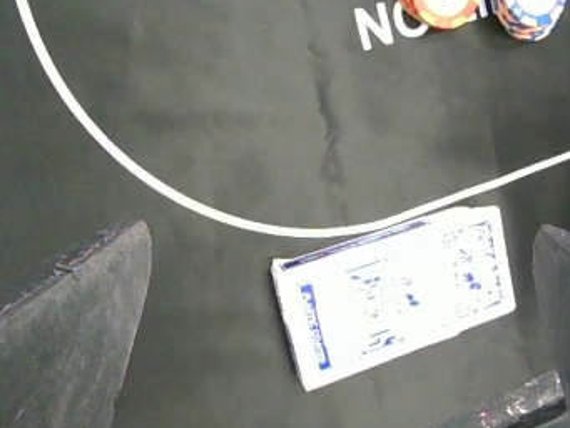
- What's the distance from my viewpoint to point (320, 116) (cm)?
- 33.9 centimetres
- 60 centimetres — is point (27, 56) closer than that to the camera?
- yes
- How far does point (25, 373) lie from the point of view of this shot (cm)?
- 10.2 centimetres
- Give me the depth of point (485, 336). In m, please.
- 0.390 metres
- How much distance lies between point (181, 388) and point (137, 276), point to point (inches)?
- 8.5 inches
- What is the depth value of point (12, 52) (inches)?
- 11.8 inches
